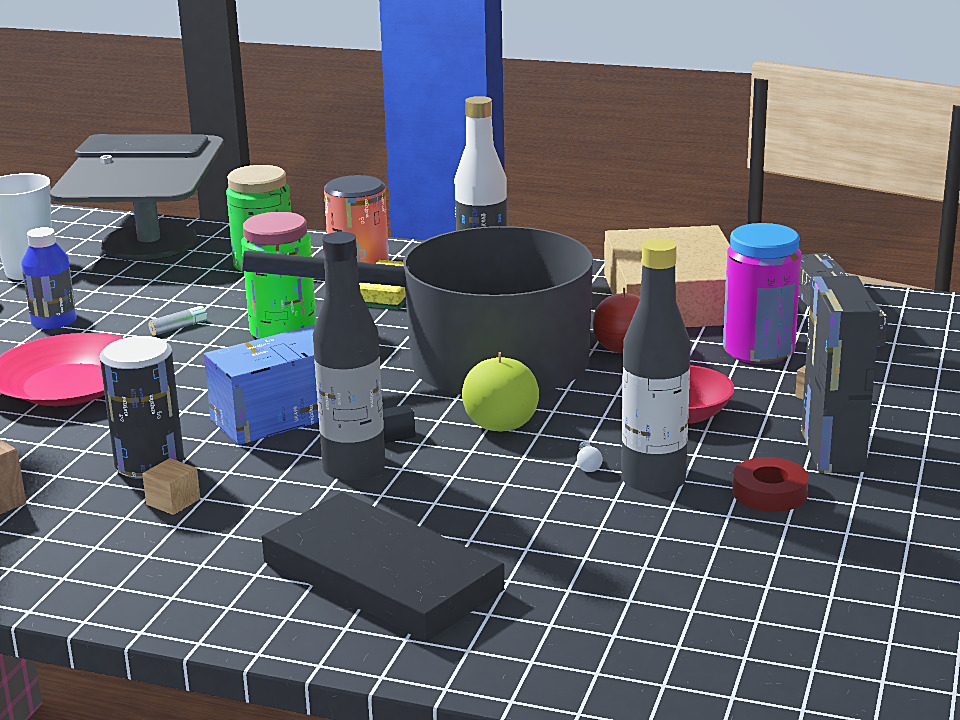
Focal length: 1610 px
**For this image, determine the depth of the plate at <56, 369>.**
1.74 m

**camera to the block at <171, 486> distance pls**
1.45 m

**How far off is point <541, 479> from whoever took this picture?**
1.50 m

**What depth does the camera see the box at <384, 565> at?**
1.32 m

